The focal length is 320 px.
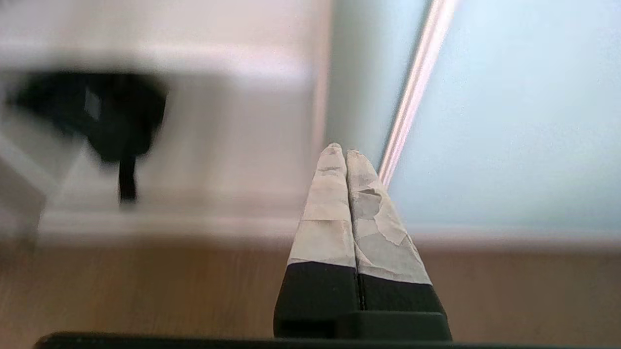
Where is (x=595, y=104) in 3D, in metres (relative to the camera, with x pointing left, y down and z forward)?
(-0.461, -0.113, 0.505)

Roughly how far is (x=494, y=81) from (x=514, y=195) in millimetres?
339

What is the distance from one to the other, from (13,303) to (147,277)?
0.325 metres

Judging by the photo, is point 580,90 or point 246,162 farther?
point 246,162

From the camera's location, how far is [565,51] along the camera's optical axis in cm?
43.1

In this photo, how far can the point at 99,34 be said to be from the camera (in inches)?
23.02

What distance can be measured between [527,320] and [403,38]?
2.739 ft

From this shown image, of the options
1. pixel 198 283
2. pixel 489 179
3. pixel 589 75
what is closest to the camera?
pixel 589 75

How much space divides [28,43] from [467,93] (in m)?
0.762

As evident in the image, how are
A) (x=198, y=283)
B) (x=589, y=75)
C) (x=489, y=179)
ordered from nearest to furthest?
(x=589, y=75) → (x=489, y=179) → (x=198, y=283)

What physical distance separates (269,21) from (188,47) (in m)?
0.164

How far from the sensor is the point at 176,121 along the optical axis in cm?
109.4

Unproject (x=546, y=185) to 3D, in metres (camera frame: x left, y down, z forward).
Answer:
(-0.509, 0.024, 0.675)

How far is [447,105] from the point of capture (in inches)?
19.69

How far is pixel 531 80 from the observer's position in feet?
1.531

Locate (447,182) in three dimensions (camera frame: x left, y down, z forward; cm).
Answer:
(-27.7, 1.7, 64.2)

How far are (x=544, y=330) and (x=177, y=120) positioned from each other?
1.259m

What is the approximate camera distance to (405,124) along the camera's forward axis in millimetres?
521

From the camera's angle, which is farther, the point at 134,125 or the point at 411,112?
the point at 134,125

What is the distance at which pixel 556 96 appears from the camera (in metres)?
0.490

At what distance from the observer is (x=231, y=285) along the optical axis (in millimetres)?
850

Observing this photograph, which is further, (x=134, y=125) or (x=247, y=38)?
(x=134, y=125)

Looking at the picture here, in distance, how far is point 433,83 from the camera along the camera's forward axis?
0.471 metres
